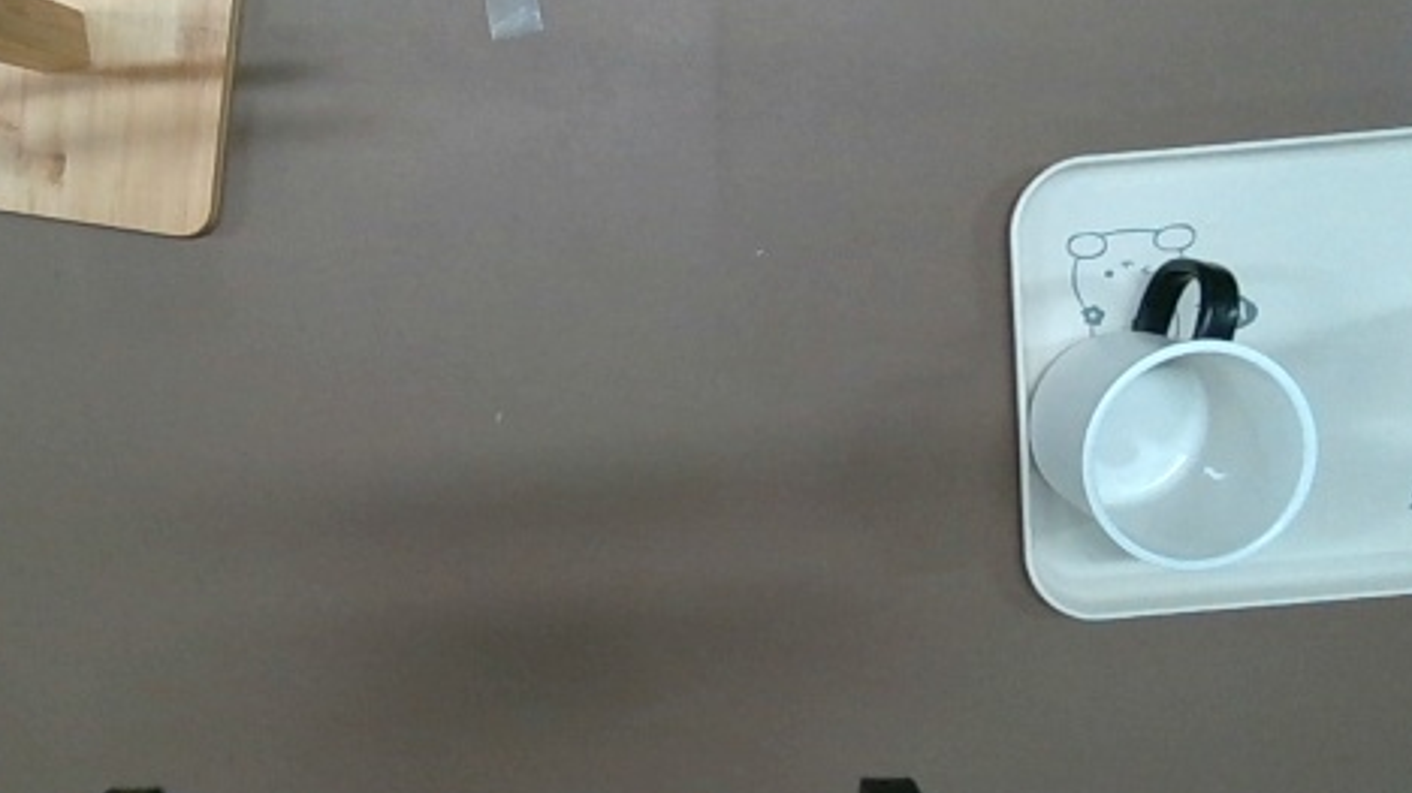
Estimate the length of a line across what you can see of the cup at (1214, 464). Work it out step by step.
Physical size ~ 10.9 cm
Edges: (1102, 336), (1277, 535)
Apparent size = sqrt((1277 - 1102)**2 + (535 - 336)**2) = 265 px
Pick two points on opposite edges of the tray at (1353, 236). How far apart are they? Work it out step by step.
Physical size ~ 21.8 cm
Edges: (1270, 143), (1308, 600)
Apparent size = sqrt((1308 - 1270)**2 + (600 - 143)**2) = 459 px
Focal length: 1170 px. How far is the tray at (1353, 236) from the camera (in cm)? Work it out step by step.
Distance from the camera = focal length * physical size / apparent size = 1170 * 21.8 / 459 = 55.6 cm
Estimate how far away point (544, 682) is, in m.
0.575
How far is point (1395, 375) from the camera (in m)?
0.545
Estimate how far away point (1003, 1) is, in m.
0.531
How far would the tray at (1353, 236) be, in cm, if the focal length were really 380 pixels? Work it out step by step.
Distance from the camera = focal length * physical size / apparent size = 380 * 21.8 / 459 = 18.0 cm
